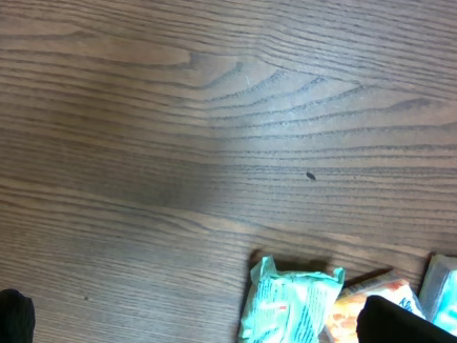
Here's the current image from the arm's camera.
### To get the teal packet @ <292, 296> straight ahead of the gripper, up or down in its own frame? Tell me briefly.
You'd move down.

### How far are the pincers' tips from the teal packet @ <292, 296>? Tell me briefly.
My estimate: 19.7 cm.

